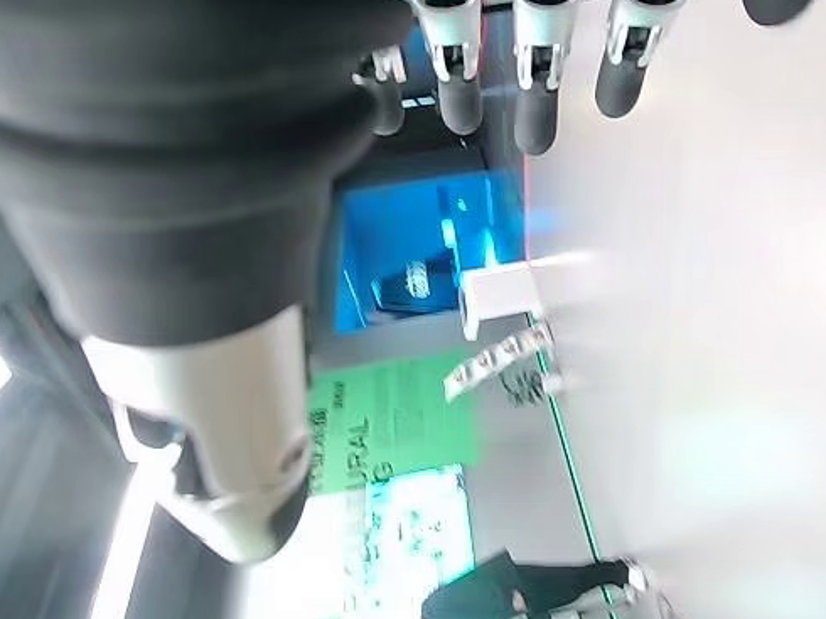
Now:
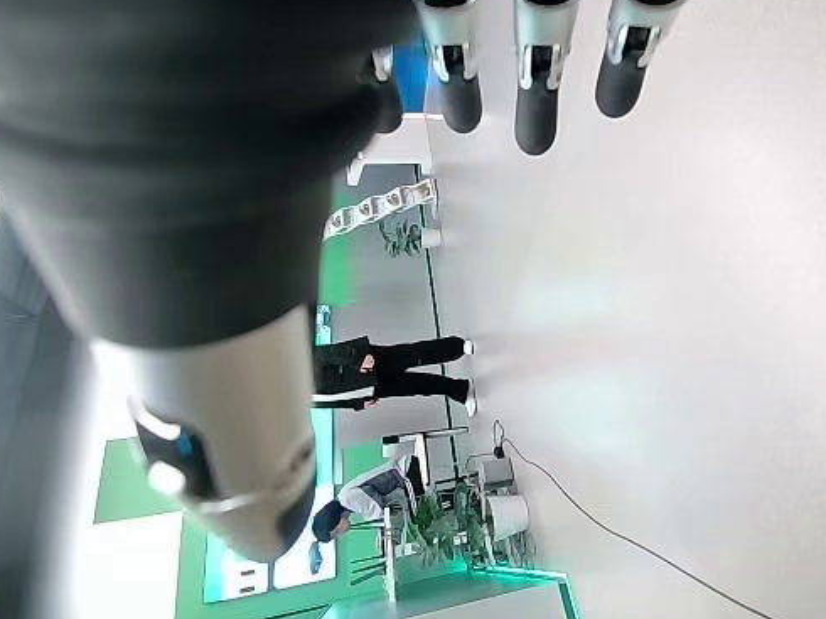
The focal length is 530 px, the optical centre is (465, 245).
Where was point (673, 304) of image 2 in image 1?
out of view
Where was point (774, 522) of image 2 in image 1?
out of view
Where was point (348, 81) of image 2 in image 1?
on the gripper
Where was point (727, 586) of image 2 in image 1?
out of view
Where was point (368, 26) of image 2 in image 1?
on the gripper
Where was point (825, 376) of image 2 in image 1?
out of view
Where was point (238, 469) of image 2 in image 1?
on the gripper
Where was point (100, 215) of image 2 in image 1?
on the gripper
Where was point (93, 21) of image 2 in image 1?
on the gripper
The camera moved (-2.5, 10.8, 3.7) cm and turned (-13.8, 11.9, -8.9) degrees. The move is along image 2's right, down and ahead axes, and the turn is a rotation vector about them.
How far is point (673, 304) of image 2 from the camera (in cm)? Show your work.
In image 1: out of view, so can't triangulate
Depth by eye ≈ 107.5 cm
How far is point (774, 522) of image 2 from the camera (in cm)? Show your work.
In image 1: out of view, so can't triangulate
Depth by eye ≈ 85.8 cm
